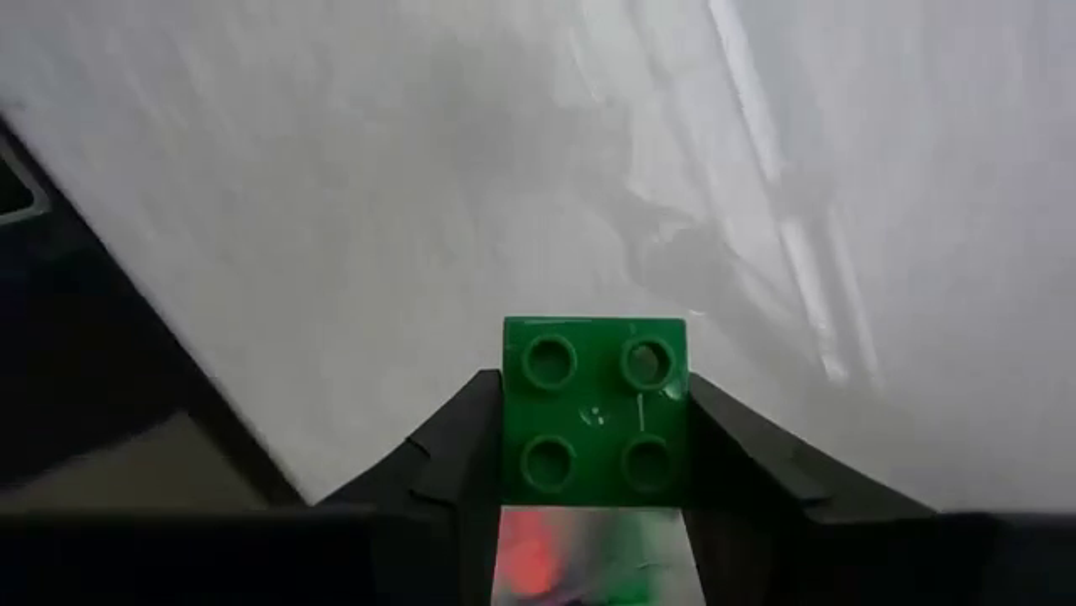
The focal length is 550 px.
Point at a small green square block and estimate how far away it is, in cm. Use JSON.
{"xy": [592, 369], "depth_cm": 9.2}
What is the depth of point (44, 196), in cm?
23.5
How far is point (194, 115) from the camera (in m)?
0.23
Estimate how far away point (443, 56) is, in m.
0.22
